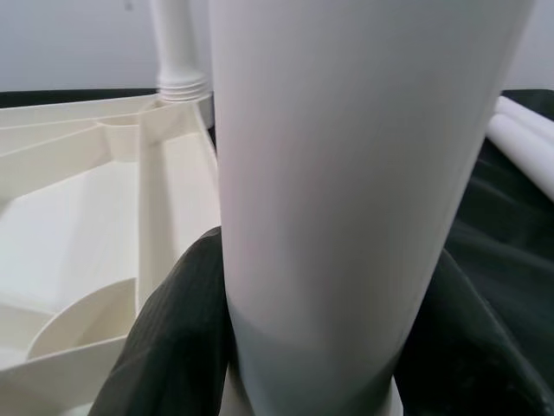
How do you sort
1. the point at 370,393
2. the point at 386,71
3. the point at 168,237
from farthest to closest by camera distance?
1. the point at 168,237
2. the point at 370,393
3. the point at 386,71

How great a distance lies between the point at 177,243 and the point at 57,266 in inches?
2.52

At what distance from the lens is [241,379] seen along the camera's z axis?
6.7 centimetres

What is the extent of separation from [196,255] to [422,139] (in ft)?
0.146

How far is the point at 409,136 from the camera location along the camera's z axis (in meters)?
0.046

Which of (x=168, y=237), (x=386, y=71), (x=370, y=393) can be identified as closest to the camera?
(x=386, y=71)

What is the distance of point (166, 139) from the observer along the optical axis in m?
0.284

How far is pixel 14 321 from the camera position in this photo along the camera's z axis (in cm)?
15.1

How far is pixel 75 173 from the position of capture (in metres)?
0.263

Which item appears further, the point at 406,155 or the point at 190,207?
the point at 190,207

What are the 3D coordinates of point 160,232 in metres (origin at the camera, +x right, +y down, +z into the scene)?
(-0.064, 0.016, 0.194)

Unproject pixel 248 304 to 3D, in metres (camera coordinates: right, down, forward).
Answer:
(-0.004, 0.017, 0.057)

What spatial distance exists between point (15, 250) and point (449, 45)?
0.767ft

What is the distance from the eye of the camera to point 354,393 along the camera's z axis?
2.38 inches

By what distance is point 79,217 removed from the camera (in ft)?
0.732

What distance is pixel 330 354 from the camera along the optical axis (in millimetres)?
56

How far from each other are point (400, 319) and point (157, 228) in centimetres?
16.7

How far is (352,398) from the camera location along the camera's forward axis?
0.201 feet

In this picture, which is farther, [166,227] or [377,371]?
[166,227]

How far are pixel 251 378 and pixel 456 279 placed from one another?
1.60 inches

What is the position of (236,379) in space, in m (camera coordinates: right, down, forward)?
(-0.008, 0.034, 0.068)

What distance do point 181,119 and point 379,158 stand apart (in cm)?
26.2

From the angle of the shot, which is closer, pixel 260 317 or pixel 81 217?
pixel 260 317
